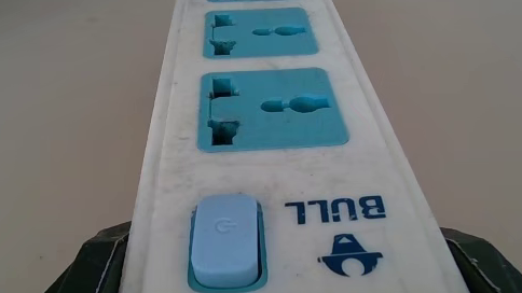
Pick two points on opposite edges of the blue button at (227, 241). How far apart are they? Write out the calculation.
Actual size ≈ 1.0 cm
Edges: (192, 241), (258, 241)
Apparent size = 258 − 192 = 66 px
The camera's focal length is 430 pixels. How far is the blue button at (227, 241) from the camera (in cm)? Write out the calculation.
Distance from the camera = focal length × actual size ÷ apparent size = 430 × 1.0 ÷ 66 = 6.5 cm
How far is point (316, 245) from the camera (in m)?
0.07
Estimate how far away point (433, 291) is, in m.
0.07
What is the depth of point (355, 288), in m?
0.07
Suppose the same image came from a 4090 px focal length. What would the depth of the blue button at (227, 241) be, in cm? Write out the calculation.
Distance from the camera = focal length × actual size ÷ apparent size = 4090 × 1.0 ÷ 66 = 62.0 cm
